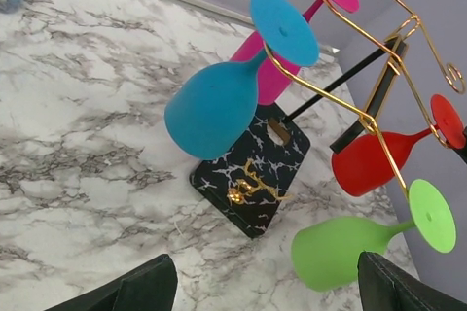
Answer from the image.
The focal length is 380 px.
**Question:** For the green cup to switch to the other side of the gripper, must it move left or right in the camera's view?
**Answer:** left

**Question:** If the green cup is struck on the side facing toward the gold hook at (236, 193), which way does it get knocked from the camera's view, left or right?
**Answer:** right

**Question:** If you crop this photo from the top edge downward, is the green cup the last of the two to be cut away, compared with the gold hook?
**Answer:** yes

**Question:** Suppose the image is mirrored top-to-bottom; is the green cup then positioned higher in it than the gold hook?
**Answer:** yes

